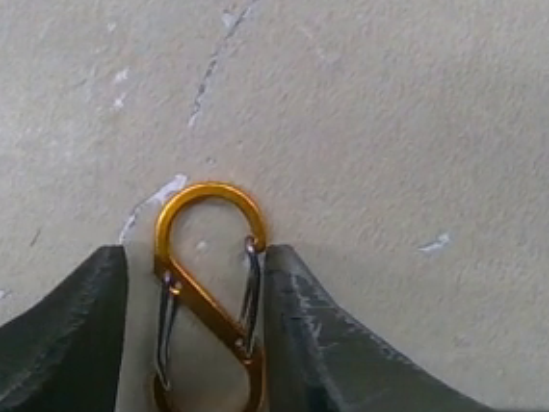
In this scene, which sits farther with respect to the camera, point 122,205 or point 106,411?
point 122,205

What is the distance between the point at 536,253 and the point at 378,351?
0.07 metres

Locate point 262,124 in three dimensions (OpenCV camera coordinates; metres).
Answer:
(-0.003, -0.017, 0.153)

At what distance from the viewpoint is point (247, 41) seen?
0.15 m

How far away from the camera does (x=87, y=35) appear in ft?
0.49

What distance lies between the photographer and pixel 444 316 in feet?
0.52

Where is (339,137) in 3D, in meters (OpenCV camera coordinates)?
(0.013, -0.014, 0.154)

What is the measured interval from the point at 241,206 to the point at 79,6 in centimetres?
5.3

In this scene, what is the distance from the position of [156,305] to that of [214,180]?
2.8 centimetres

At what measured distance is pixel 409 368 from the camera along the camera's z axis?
0.293 feet

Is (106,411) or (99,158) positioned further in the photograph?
(99,158)

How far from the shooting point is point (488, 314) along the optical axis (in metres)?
0.16

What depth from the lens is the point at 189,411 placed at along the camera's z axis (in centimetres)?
15.6

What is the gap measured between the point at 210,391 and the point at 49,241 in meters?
0.04

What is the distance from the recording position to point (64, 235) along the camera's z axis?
0.15 m

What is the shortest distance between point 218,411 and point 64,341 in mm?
68

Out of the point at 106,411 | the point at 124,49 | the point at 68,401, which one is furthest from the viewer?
the point at 124,49

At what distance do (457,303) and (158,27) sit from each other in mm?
83

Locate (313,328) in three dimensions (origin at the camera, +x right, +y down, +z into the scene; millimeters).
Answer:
(5, 16, 101)

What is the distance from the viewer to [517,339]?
0.520 ft

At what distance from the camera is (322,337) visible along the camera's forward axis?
9.8cm

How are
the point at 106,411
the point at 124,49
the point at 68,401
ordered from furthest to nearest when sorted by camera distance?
the point at 124,49
the point at 106,411
the point at 68,401
